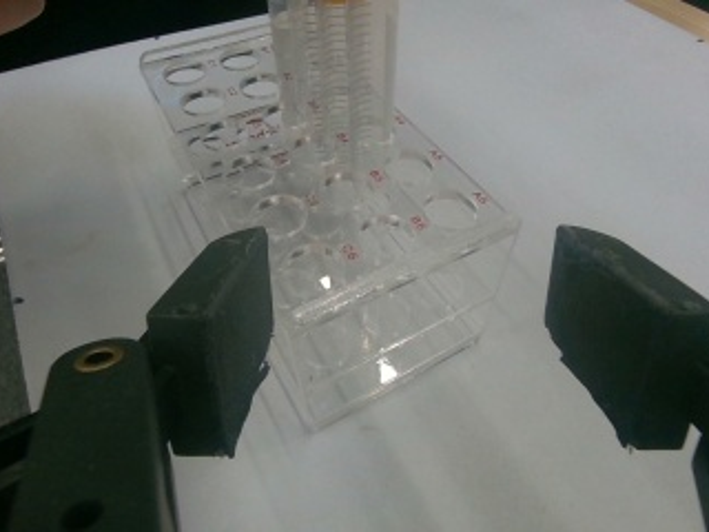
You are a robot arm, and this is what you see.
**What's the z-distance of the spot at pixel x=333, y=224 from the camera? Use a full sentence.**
The image puts the spot at pixel x=333, y=224 at a depth of 0.147 m.

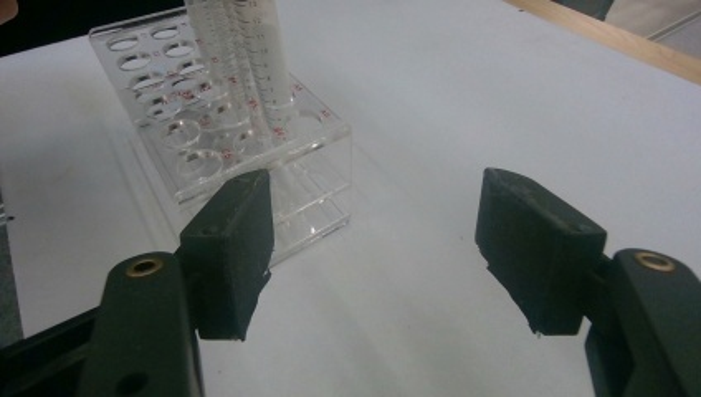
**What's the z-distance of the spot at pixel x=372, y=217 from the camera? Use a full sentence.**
The image puts the spot at pixel x=372, y=217 at a depth of 0.214 m.

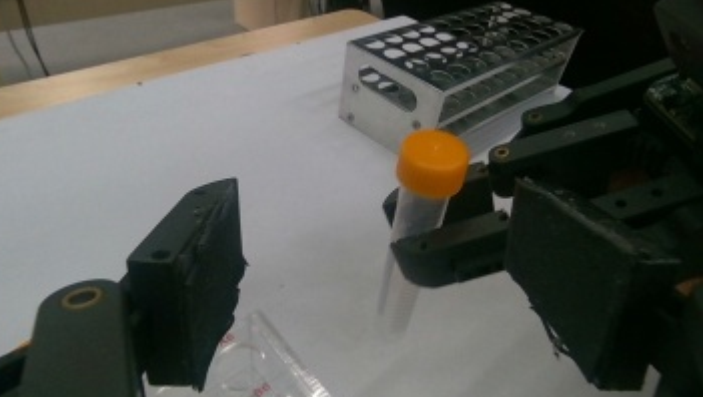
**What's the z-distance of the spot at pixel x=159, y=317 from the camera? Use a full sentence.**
The image puts the spot at pixel x=159, y=317 at a depth of 0.071 m.

